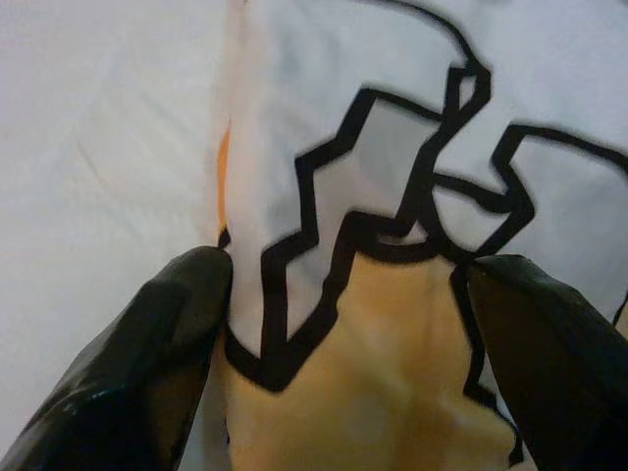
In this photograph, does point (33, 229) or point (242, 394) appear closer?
point (242, 394)

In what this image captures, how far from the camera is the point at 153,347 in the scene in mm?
62

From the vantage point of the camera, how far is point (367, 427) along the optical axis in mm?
91

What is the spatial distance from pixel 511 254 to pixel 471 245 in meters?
0.013

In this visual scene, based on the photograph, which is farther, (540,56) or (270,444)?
(540,56)

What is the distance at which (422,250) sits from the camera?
3.99 inches

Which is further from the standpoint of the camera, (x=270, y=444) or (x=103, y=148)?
(x=103, y=148)

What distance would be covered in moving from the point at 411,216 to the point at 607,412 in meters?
0.057

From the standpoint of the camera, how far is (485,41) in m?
0.120

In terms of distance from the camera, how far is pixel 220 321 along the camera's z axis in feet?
0.290

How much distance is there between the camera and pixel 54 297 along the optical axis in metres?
0.110

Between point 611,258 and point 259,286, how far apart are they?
0.097 metres

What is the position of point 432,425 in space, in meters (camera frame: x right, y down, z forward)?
(0.027, 0.044, 0.094)

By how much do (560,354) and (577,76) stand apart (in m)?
0.094

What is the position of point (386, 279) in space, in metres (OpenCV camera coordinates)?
(0.017, 0.010, 0.098)

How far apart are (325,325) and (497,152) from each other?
2.65 inches

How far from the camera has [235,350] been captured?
0.088m

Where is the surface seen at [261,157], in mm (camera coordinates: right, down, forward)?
(-14, -19, 98)

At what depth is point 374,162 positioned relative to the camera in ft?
0.343

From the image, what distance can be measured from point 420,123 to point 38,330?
0.383ft

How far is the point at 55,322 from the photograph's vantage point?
10.7cm
